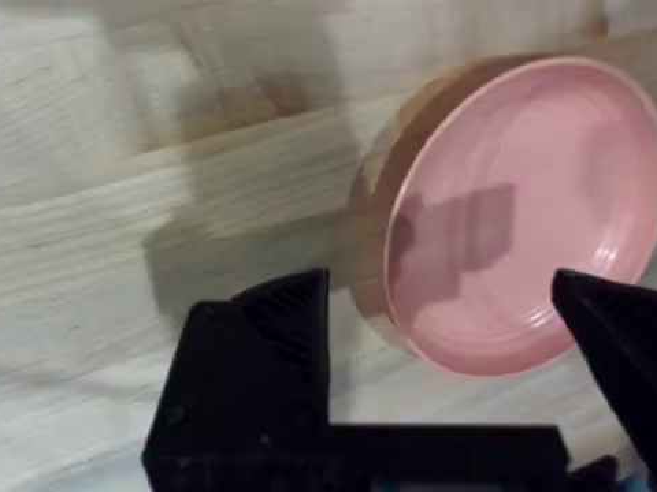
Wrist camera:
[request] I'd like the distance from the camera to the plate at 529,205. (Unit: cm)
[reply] 28.2 cm
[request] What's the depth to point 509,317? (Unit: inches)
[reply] 12.0 in
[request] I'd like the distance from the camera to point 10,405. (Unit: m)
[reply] 0.224 m
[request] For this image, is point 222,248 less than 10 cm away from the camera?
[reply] nope
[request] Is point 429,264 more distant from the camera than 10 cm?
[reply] yep
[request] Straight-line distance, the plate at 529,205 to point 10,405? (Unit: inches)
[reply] 11.0 in
